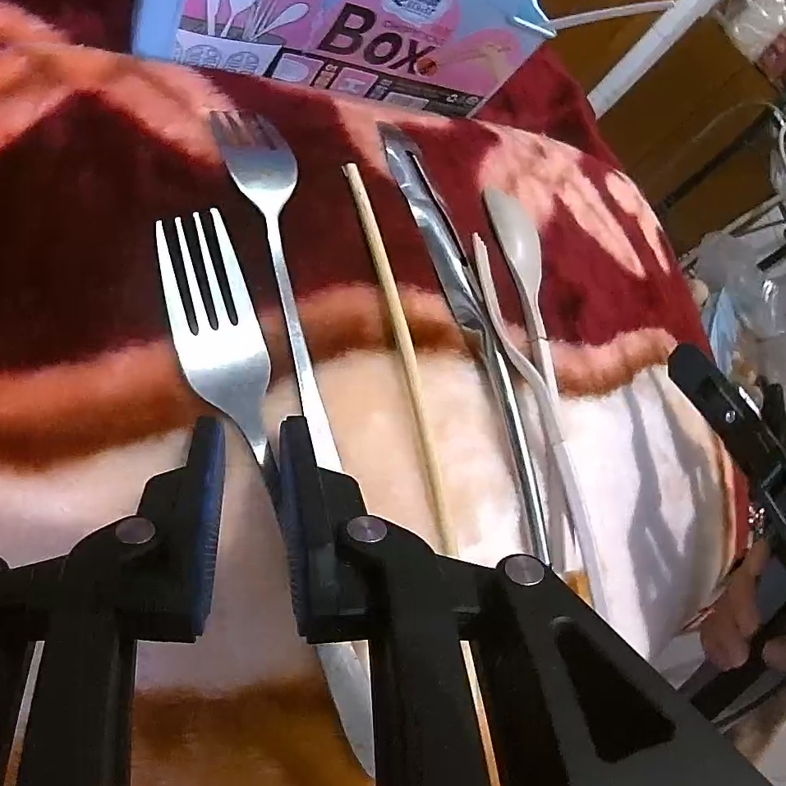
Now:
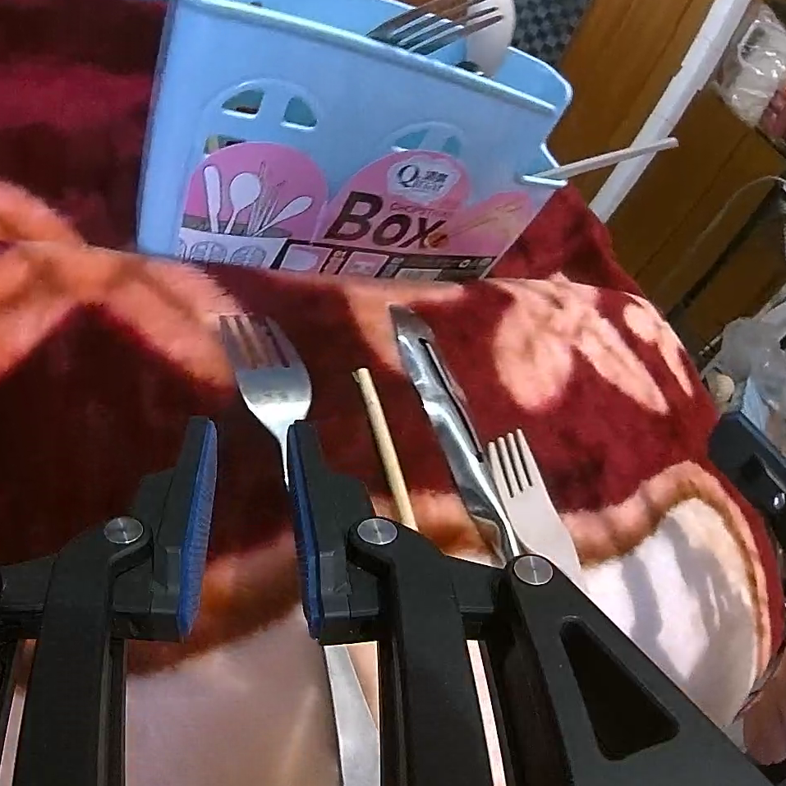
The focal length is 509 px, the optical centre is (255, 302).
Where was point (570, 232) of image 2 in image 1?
[557, 101]
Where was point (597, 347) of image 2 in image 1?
[579, 201]
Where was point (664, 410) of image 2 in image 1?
[641, 275]
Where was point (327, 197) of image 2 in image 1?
[322, 6]
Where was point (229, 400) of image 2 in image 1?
[221, 178]
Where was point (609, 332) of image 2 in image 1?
[590, 191]
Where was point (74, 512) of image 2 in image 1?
[63, 274]
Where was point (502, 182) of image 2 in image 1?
[492, 20]
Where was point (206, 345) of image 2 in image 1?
[200, 130]
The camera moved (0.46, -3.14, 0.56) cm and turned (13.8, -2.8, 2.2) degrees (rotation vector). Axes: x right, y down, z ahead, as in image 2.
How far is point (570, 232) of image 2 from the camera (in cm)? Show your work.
In image 1: (557, 101)
Lens distortion: too large to triangulate
Depth ≈ 32.5 cm
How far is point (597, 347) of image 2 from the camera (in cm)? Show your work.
In image 1: (579, 201)
Lens distortion: too large to triangulate
Depth ≈ 23.8 cm
